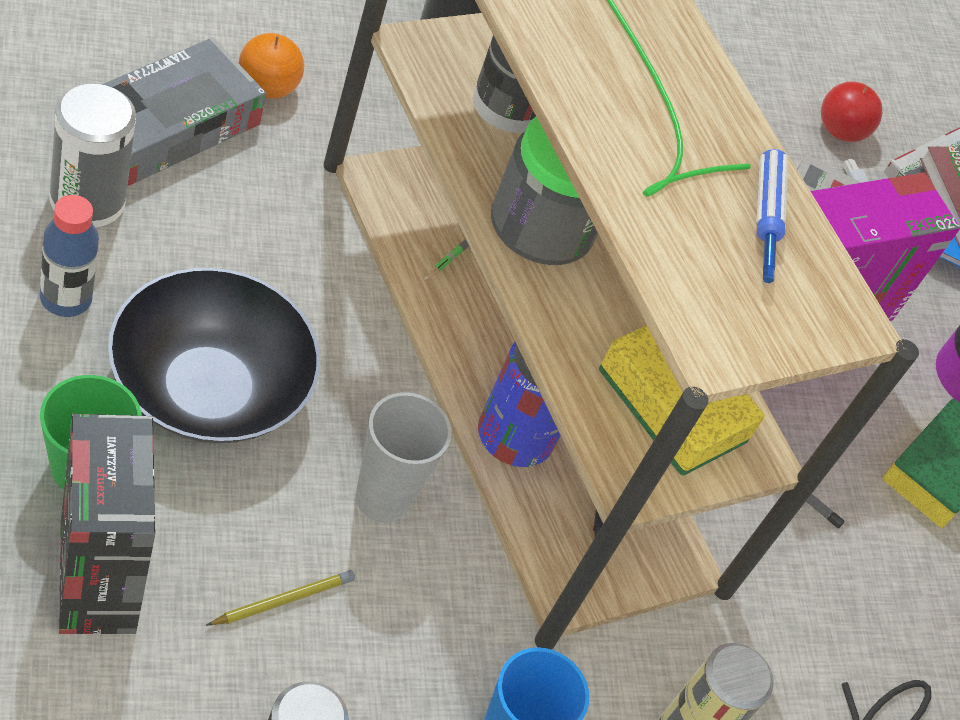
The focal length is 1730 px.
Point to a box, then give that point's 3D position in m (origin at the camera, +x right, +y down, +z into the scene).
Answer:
(106, 523), at (-0.257, 0.113, 1.189)

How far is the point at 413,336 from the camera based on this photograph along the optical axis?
60.40 inches

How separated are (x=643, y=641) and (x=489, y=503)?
17.1 cm

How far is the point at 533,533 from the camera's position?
144.4 centimetres

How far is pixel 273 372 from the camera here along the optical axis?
4.834ft

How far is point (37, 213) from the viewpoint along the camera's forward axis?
152.2cm

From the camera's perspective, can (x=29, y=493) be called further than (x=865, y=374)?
No

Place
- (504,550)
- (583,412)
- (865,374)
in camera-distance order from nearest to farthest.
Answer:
(583,412), (504,550), (865,374)

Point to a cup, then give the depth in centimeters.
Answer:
(405,438), 141.1 centimeters

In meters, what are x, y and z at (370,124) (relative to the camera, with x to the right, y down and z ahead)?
(-0.107, -0.229, 1.681)

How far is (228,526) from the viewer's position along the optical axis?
1390 millimetres

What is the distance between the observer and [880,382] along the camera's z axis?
1208mm

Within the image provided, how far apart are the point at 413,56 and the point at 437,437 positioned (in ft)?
1.11

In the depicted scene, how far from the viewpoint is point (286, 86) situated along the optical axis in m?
1.64

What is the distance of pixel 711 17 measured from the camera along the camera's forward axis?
1.90m

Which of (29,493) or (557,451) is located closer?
(29,493)

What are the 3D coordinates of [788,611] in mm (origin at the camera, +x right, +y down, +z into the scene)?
(264, 215, 1475)

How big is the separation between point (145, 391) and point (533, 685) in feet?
1.33

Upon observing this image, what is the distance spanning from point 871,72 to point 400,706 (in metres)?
0.96
